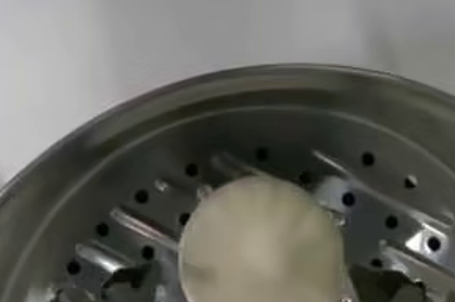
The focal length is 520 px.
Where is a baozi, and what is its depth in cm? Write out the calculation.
Position in the image: (262, 250)
Endpoints: (178, 248), (342, 248)
Apparent size = 342 - 178 = 164 px
Actual size ≈ 7.7 cm
Depth = focal length · actual size / apparent size = 520 · 7.7 / 164 = 24.4 cm
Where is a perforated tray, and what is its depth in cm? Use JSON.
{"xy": [416, 214], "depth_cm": 26.0}
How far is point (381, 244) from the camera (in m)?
0.259
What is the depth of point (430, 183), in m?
0.259
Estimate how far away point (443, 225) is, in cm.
26.0
